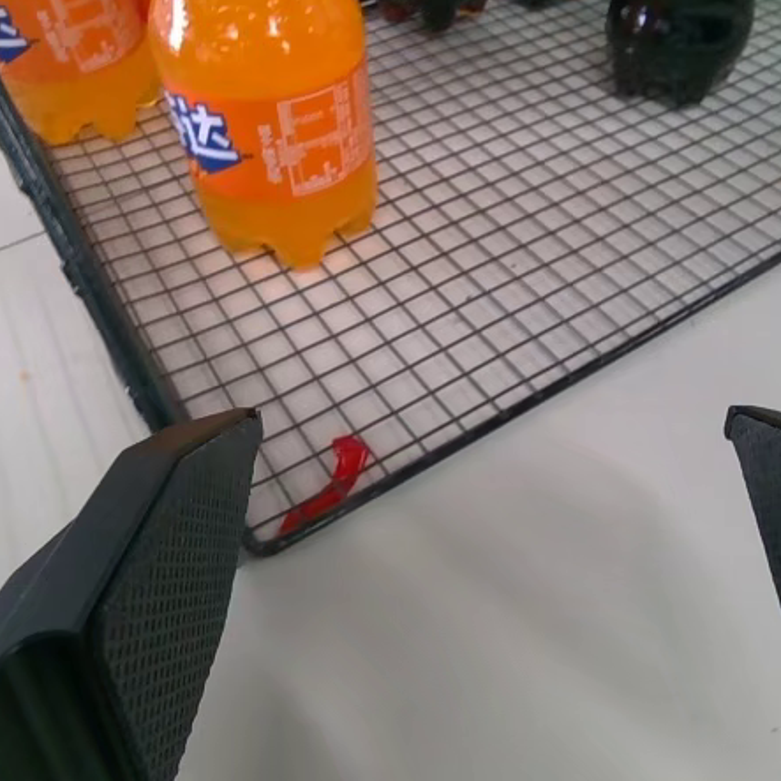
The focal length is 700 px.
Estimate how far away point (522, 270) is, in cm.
24.6
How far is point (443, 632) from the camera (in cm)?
16.4
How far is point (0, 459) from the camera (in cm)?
20.1
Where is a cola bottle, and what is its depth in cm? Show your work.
Location: (681, 13)
Endpoints: (612, 0), (751, 23)
Span in pixels = √((751 - 612)² + (23 - 0)²) = 141 px
Real span ≈ 5.7 cm
Depth = focal length × real span / span in pixels = 700 × 5.7 / 141 = 28.3 cm
